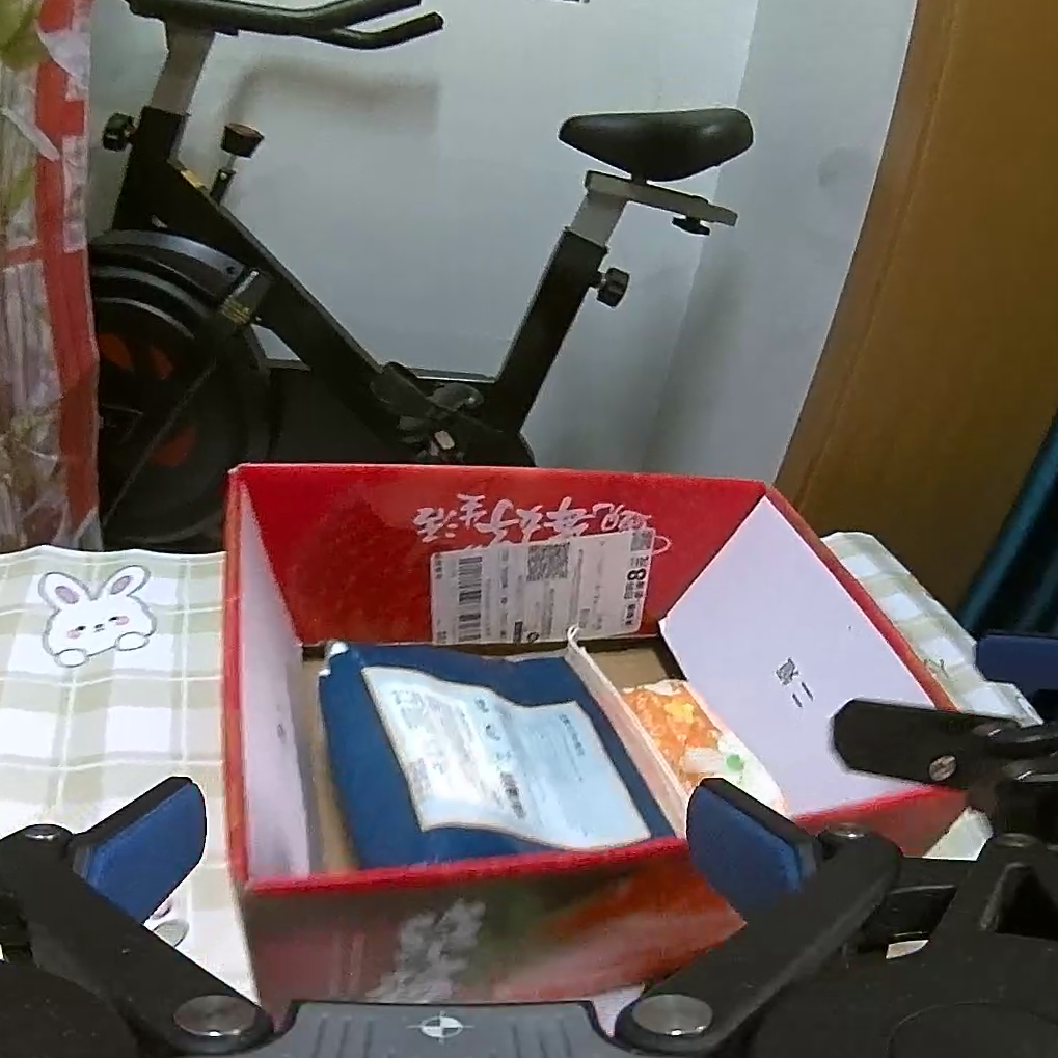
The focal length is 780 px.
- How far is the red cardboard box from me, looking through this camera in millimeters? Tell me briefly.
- Close to 424 millimetres.
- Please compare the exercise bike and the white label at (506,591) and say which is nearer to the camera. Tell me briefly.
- Closer: the white label
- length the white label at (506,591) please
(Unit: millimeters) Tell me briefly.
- Estimated 132 millimetres.
